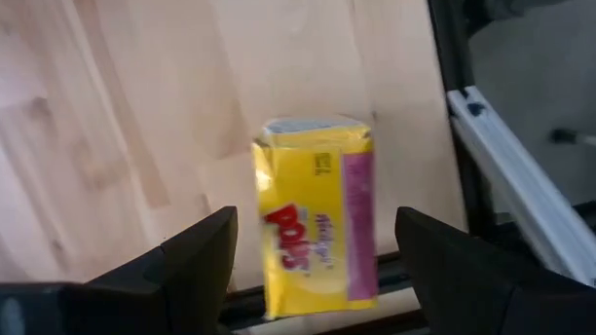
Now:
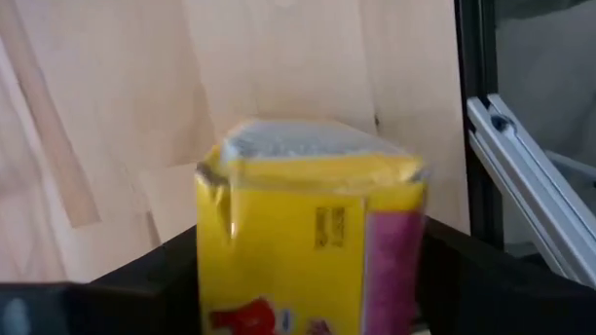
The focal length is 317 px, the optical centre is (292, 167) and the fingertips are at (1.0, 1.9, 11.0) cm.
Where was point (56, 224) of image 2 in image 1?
[139, 208]
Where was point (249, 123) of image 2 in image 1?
[276, 119]
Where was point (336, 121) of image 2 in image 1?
[338, 115]
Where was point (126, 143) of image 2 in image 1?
[185, 144]
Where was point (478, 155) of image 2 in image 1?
[462, 139]
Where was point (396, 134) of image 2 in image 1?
[391, 125]
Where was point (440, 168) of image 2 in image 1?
[431, 152]
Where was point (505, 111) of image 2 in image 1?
[480, 99]
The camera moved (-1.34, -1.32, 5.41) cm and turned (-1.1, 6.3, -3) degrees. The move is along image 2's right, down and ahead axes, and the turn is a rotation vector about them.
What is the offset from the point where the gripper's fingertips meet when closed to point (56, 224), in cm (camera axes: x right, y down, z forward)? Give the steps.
Match in image 1: (139, 208)
Lens distortion: small
Without the rotation = (139, 208) rotated by (1.1, -6.3, 3) degrees = (92, 195)
Shift in x = 92 - 56 = 36 px
Pixels from centre = 92 - 292 = -200 px
Depth = (focal length · move right - pixels from centre · move ahead) / shift = (317 · (-1.34) - (-200) · 5.41) / 36 = (-424.78 - (-1082)) / 36 = 657.22 / 36 = 18.3 cm
Right of the camera ≈ -13.8 cm
Down from the camera ≈ 3.3 cm
Offset = (right, down, depth) - fingertips = (-13.8, 3.3, 18.3) - (1.0, 1.9, 11.0) = (-14.8, 1.4, 7.3) cm
If I closed now, would that point be between the fingertips? no
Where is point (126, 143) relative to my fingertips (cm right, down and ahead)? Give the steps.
Match in image 1: (185, 144)
Lens distortion: small
Without the rotation = (185, 144) rotated by (1.1, -6.3, 3) degrees = (146, 130)
Shift in x = 146 - 126 = 20 px
Pixels from centre = 146 - 292 = -146 px
Depth = (focal length · move right - pixels from centre · move ahead) / shift = (317 · (-1.34) - (-146) · 5.41) / 20 = (-424.78 - (-789.86)) / 20 = 365.08 / 20 = 18.3 cm
Right of the camera = (x - centre x) · depth / focal length = (126 - 292) · 18.3 / 317 = -9.6 cm
Down from the camera = (y - centre y) · depth / focal length = (143 - 167) · 18.3 / 317 = -1.4 cm
Offset = (right, down, depth) - fingertips = (-9.6, -1.4, 18.3) - (1.0, 1.9, 11.0) = (-10.6, -3.3, 7.3) cm
If I closed now, would that point be between the fingertips? no
